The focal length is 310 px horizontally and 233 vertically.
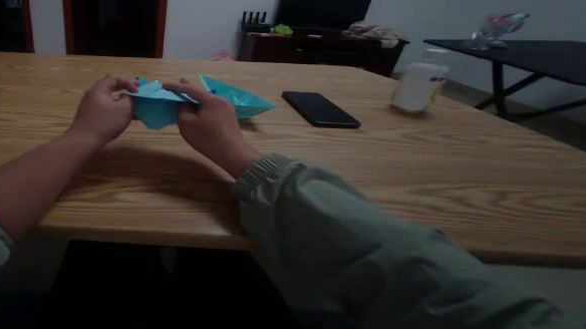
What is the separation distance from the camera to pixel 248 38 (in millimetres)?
2373

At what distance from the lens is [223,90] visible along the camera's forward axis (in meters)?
0.55

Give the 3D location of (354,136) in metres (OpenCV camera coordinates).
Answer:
(0.091, -0.061, 0.595)

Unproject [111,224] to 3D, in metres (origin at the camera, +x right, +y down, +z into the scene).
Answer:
(-0.165, 0.086, 0.305)

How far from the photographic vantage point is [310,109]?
64.8cm

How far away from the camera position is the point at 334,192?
1.155 ft

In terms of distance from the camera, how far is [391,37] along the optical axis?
267.3cm

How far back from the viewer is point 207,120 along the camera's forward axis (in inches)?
13.58

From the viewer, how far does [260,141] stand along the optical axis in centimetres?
51.4

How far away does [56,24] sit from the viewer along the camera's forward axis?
5.648 ft

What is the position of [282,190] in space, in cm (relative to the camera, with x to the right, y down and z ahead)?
(-1.0, 3.1, 33.1)

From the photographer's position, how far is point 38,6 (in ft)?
5.28
